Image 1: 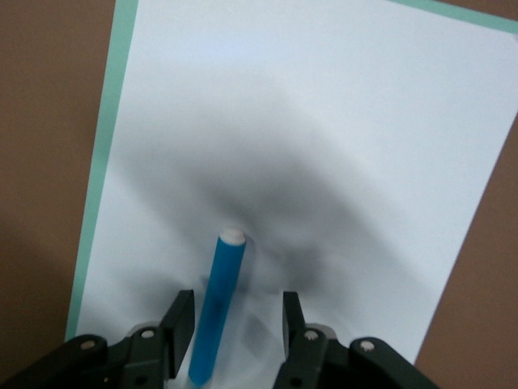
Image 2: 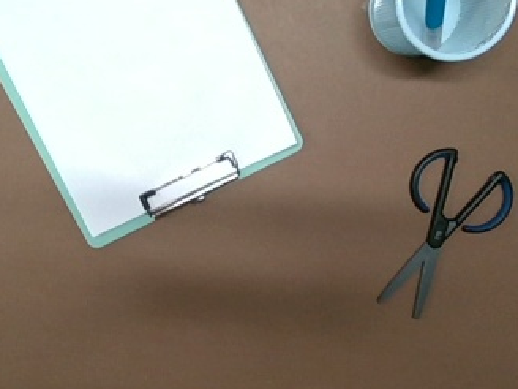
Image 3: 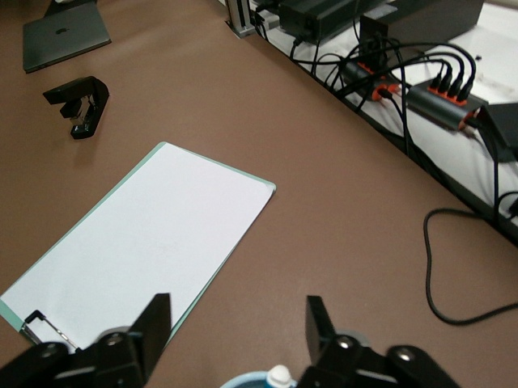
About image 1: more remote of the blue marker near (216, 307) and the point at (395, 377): The blue marker near (216, 307)
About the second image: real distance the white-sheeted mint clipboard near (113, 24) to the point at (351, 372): 39.7 centimetres
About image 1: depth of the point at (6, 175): 18.9 centimetres
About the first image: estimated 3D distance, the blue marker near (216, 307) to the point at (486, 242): 16.0 centimetres
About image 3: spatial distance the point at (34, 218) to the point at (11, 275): 8.8 centimetres
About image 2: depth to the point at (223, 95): 54.7 centimetres
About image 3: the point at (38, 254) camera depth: 41.1 centimetres
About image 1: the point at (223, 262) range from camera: 17.4 centimetres
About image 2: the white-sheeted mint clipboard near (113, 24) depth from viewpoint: 53.2 centimetres
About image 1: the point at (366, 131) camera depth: 17.1 centimetres
